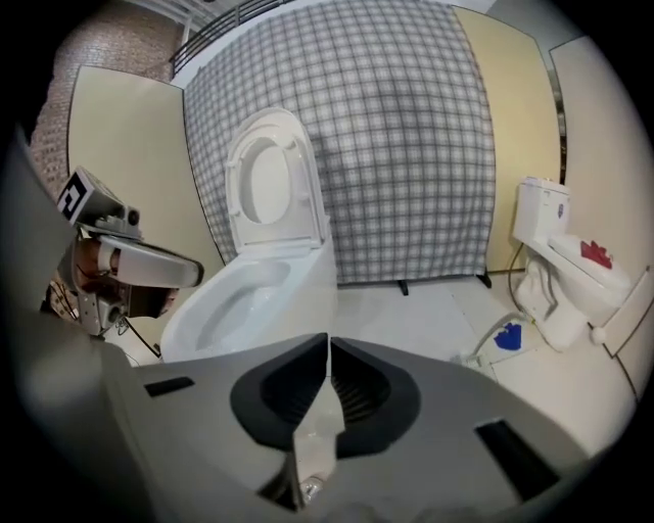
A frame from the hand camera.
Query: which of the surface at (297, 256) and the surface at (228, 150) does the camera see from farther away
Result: surface at (228, 150)
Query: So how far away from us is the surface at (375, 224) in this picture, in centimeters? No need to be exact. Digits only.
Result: 75
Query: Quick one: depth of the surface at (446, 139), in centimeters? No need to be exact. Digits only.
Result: 49
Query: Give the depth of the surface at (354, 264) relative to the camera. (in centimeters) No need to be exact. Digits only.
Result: 88
